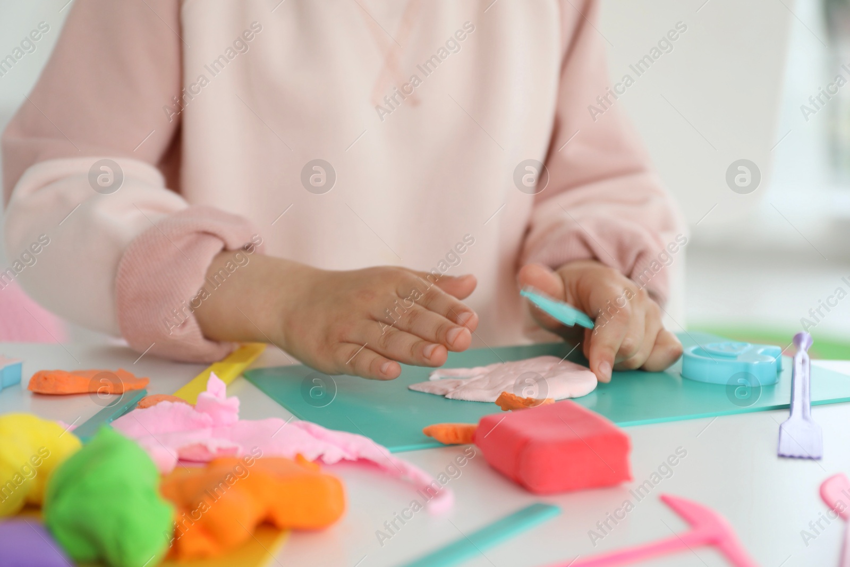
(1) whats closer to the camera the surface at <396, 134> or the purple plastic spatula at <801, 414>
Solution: The purple plastic spatula at <801, 414>.
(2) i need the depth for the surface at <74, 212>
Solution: 60.7 cm.
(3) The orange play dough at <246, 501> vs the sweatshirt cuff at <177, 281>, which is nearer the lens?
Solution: The orange play dough.
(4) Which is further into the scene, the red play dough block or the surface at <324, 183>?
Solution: The surface at <324, 183>.
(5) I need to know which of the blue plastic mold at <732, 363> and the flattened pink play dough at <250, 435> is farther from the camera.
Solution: The blue plastic mold.
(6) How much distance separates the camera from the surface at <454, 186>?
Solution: 78.6 cm.
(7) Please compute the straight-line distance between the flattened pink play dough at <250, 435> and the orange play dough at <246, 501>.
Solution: 8.0 cm.
